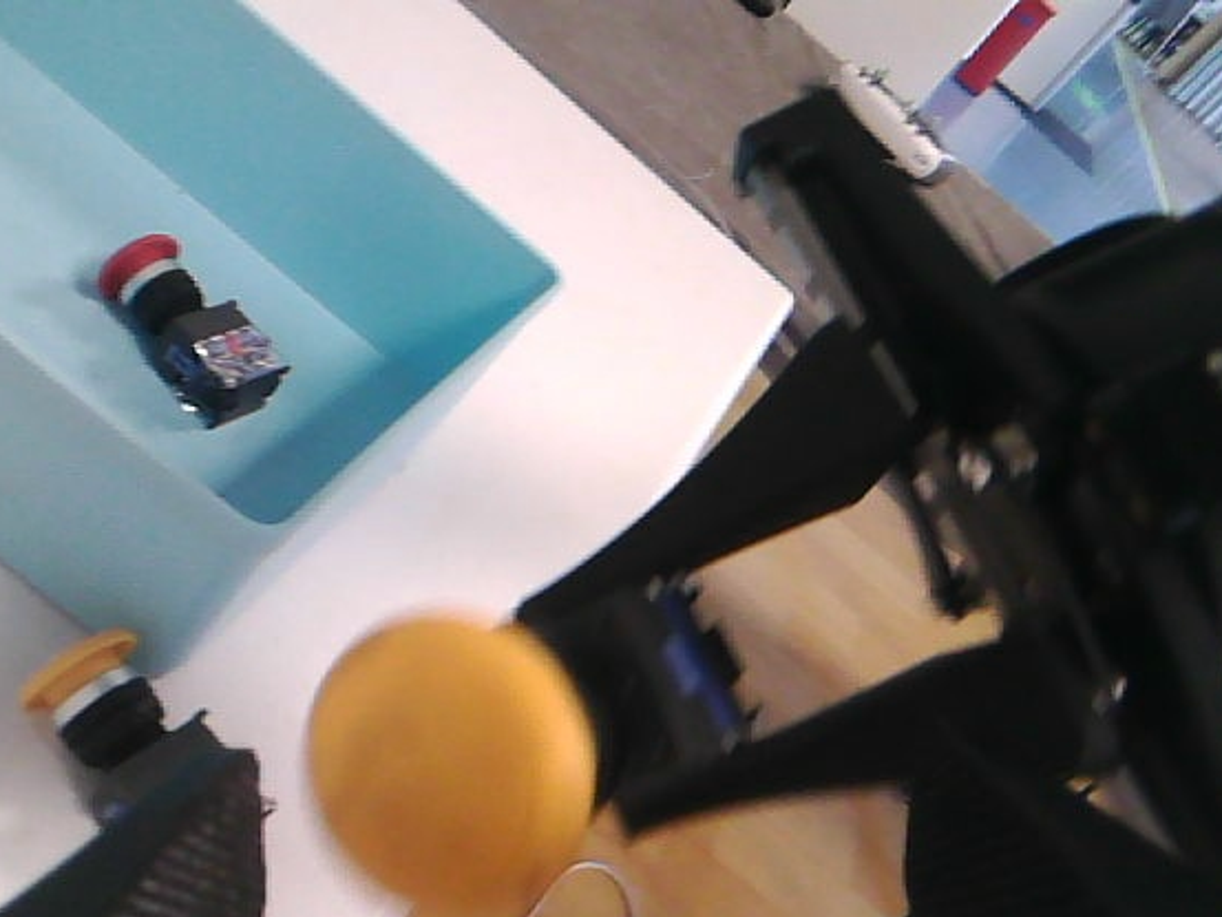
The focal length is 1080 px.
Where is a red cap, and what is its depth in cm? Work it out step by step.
Location: (155, 248)
Endpoints: (97, 288), (170, 237)
Apparent span = √((170 - 97)² + (288 - 237)²) = 89 px
True span ≈ 3.6 cm
Depth = focal length × true span / apparent span = 1080 × 3.6 / 89 = 43.7 cm
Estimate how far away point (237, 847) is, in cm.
9.9
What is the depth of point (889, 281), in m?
0.18
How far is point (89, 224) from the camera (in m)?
0.50
